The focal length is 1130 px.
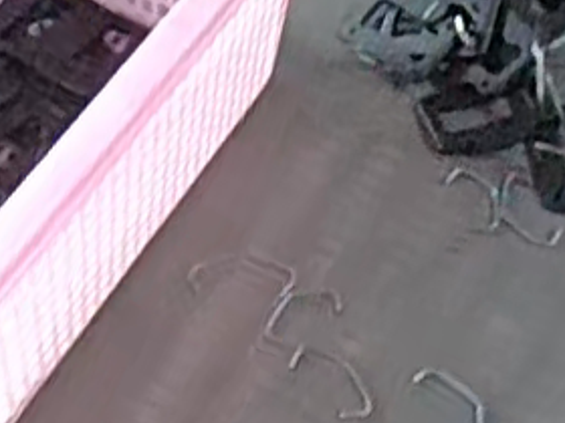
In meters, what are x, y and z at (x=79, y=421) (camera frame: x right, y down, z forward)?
(-0.072, 0.075, 0.400)

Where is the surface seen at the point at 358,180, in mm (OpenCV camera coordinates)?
(31, -13, 468)

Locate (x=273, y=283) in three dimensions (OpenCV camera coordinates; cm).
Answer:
(-0.3, 2.8, 43.6)

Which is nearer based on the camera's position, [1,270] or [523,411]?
[1,270]

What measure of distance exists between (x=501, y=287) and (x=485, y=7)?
0.132 m

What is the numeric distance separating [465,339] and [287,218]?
86 millimetres

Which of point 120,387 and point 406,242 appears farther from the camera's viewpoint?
point 406,242

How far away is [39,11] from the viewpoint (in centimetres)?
52.7

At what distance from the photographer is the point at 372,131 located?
48.1cm

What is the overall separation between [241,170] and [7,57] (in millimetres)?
122

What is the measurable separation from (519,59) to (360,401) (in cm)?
17.1

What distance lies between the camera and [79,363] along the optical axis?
0.414 meters

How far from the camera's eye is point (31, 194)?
297 millimetres

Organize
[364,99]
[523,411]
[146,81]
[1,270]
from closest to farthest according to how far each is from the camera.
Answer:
1. [1,270]
2. [146,81]
3. [523,411]
4. [364,99]

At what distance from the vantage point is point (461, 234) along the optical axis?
0.450 metres

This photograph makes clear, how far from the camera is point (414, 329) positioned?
424 mm

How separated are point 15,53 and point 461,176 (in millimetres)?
204

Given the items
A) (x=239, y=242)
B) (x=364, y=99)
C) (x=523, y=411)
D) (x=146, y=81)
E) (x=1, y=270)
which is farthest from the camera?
(x=364, y=99)

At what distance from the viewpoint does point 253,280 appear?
1.428 ft

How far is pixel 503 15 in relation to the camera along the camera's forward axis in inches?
19.39

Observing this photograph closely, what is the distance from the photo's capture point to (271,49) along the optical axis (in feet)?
1.559

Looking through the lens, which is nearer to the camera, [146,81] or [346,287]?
[146,81]

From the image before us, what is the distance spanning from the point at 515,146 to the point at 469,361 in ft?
0.337
